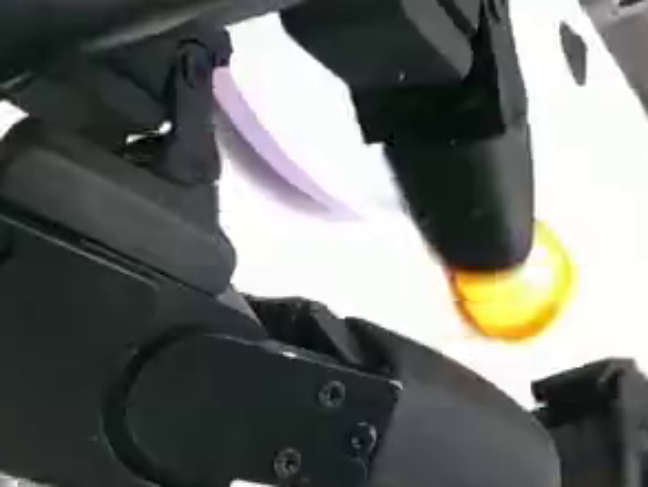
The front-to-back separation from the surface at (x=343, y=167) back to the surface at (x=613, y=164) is 362 mm.
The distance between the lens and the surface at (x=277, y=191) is 338 mm.
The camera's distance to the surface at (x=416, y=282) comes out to 408 mm.
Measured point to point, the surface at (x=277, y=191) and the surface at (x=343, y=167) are 46 mm apart.
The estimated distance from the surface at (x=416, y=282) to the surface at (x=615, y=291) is 307 mm.
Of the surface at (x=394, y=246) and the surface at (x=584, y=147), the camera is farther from the surface at (x=584, y=147).
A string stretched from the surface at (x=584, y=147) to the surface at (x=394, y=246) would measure 340 mm.
